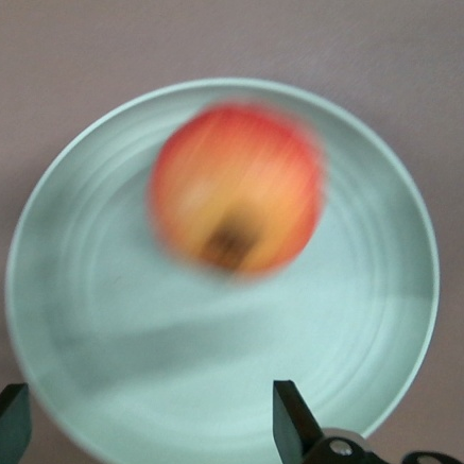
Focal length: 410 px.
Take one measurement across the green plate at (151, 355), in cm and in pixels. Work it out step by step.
True size ≈ 22.6 cm
Edges: (27, 378), (414, 186)
Size in the image = sqrt((414 - 27)^2 + (378 - 186)^2) = 432 px
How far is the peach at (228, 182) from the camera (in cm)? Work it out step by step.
True size ≈ 7.0 cm
Edges: (156, 162), (321, 208)
Size in the image = sqrt((321 - 156)^2 + (208 - 162)^2) = 171 px
Distance = focal length * true size / size in the image = 410 * 7.0 / 171 = 16.8 cm
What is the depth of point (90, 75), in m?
0.219
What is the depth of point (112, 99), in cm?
22.1
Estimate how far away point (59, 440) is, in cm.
25.9
